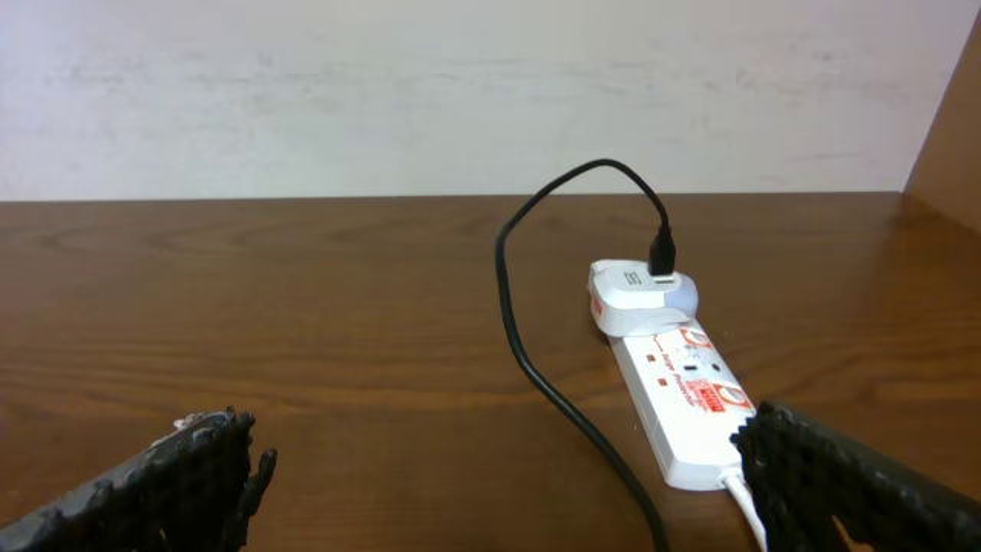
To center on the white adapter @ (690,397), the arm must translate right.
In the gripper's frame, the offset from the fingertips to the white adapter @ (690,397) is 120 mm to the right, 117 mm down and 165 mm forward.
